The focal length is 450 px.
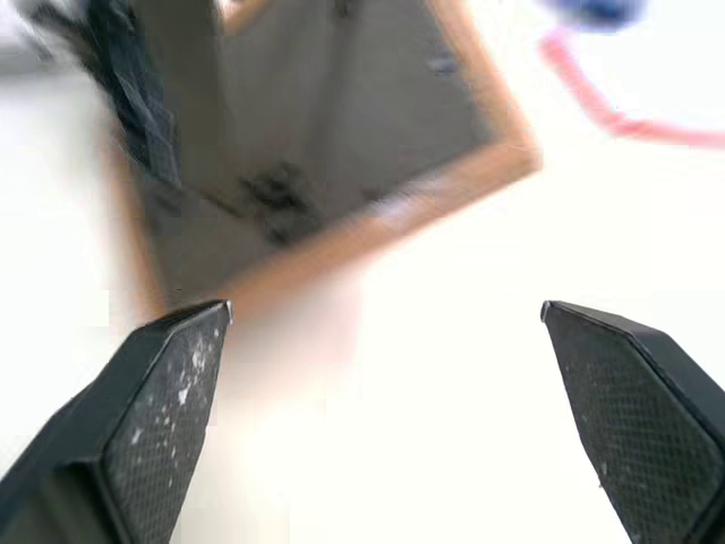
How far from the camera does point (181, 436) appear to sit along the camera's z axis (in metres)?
0.074

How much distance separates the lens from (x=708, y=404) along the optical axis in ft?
0.196

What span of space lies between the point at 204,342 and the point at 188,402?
1.3 cm

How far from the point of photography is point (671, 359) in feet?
0.220

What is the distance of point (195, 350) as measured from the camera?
0.082 meters

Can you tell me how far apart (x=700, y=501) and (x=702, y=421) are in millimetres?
11

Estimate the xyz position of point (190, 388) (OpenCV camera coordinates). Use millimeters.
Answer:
(-29, 21, 79)

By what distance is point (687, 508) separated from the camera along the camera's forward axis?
0.197 ft

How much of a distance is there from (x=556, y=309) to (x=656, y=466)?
3.9cm

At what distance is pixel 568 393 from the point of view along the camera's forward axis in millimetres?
93

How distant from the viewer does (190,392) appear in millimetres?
79

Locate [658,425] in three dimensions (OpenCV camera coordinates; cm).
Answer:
(4.4, 2.2, 6.4)

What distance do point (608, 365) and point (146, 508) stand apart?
0.077 metres

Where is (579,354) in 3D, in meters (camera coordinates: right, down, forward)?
(0.044, 0.016, 0.088)

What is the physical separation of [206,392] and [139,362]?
24mm

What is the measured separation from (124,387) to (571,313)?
8.2 centimetres

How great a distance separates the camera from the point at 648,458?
6.6 cm

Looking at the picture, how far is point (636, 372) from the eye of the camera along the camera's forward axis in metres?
0.069
